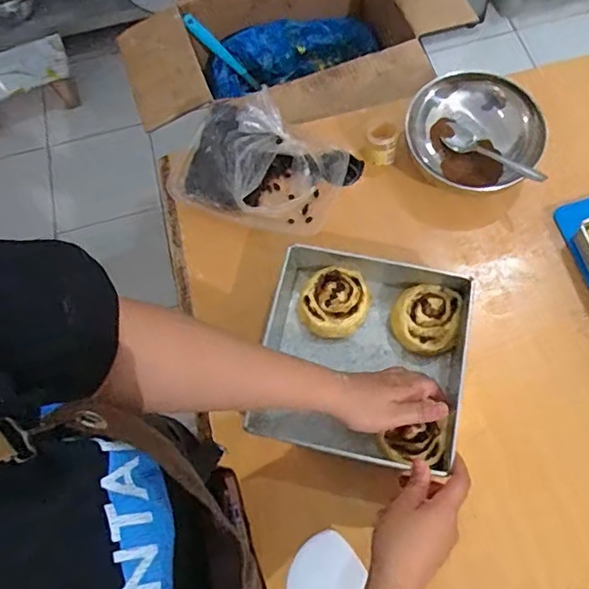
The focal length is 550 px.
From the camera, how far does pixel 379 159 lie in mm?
686

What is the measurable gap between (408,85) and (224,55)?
34.0 cm

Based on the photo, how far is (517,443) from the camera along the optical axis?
597 millimetres

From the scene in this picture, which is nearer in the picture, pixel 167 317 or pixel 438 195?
pixel 167 317

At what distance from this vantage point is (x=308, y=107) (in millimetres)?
772

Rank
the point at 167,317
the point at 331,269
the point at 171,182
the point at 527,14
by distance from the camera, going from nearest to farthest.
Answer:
the point at 167,317
the point at 331,269
the point at 171,182
the point at 527,14

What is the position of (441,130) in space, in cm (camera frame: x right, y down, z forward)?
(19.4, -21.5, 69.4)

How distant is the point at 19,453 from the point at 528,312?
0.553 metres

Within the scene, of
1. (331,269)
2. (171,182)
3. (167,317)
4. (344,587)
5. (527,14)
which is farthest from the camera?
(527,14)

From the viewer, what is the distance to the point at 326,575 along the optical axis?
0.566m

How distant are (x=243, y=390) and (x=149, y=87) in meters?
0.549

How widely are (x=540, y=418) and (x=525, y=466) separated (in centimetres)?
5.4

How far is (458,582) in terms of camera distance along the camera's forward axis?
0.564 metres

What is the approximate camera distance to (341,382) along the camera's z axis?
520 mm

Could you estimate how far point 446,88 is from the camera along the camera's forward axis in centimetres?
66.6

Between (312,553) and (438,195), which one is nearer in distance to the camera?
(312,553)

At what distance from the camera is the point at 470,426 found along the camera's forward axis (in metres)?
0.608

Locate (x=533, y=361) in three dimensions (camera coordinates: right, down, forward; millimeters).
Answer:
(275, 76, 615)

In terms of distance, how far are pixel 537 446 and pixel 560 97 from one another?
464mm

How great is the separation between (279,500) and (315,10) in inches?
31.04

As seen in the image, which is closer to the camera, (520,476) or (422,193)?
(520,476)

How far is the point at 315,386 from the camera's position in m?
0.501

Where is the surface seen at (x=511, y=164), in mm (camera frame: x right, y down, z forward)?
(266, -159, 642)
